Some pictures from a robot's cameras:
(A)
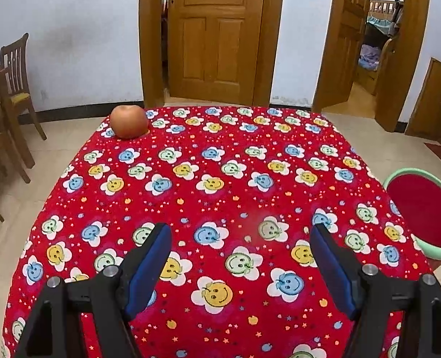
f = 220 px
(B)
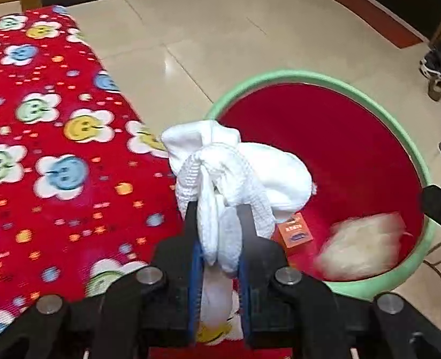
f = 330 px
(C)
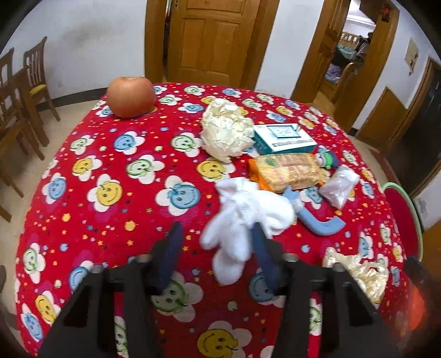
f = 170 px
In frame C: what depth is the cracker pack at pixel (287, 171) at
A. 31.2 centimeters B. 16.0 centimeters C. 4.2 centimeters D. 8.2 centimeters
B
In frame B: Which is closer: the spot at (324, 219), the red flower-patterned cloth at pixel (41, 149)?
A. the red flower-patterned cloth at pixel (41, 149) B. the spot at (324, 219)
A
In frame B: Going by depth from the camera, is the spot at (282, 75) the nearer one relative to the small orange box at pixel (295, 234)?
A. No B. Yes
B
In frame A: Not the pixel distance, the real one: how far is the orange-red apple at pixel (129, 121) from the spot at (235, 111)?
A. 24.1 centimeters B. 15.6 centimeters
A
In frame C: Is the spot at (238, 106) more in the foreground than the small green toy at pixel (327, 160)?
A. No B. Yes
A
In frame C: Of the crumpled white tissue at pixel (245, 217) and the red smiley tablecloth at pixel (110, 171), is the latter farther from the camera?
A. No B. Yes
B
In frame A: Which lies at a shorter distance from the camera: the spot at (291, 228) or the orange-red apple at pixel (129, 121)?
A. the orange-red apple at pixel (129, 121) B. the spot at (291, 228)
B
